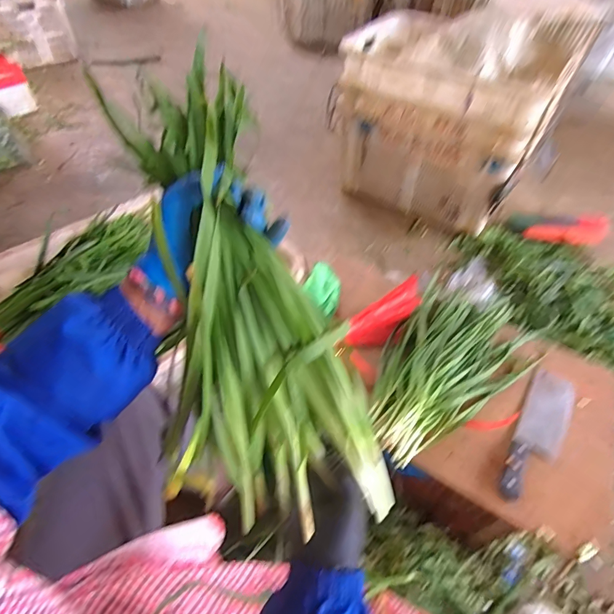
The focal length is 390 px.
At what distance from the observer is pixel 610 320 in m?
1.031

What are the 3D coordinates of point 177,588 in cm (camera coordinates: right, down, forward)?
(-15.1, 32.7, 45.6)

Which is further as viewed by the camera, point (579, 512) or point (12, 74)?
point (12, 74)

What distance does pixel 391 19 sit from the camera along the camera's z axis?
4.676 feet

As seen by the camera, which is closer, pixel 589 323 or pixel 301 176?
pixel 589 323

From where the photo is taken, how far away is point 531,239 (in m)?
1.387

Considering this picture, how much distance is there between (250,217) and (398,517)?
64.0 centimetres

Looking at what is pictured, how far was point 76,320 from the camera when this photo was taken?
11.99 inches

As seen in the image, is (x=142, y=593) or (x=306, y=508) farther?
(x=142, y=593)

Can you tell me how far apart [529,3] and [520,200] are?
3.821ft

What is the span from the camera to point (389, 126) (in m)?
1.315

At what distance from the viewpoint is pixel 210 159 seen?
32.0 centimetres

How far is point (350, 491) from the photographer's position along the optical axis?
0.358 m

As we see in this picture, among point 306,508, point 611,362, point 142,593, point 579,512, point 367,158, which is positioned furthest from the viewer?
point 367,158

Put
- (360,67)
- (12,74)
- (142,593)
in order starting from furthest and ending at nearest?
(12,74)
(360,67)
(142,593)

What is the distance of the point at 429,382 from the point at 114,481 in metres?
0.483

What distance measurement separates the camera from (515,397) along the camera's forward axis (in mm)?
696

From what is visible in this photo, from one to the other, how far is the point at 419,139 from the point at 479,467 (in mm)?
1060

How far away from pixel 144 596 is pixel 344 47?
143.9 cm

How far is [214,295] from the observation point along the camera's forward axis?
0.325 meters

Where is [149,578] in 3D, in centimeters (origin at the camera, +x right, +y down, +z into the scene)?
(-18.0, 31.0, 44.7)

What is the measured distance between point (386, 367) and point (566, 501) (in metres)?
0.322

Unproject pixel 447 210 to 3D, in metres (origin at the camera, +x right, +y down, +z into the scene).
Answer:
(0.508, -0.350, 1.418)
